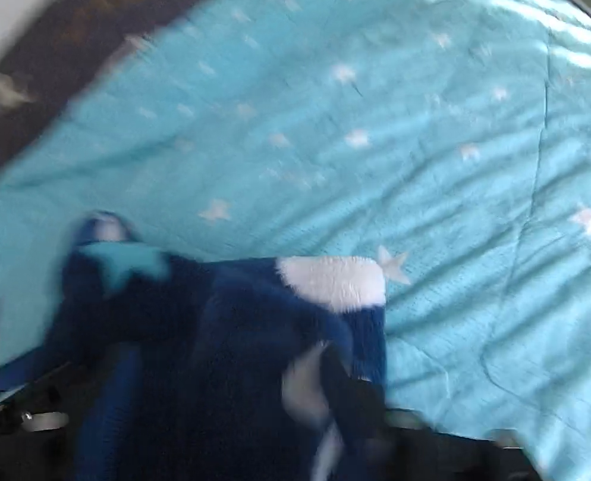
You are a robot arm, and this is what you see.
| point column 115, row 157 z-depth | 0.642 meters |
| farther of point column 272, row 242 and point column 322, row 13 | Point column 322, row 13 |
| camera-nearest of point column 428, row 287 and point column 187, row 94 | Point column 428, row 287 |
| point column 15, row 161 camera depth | 0.869 meters |
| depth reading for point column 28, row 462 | 0.049 meters |
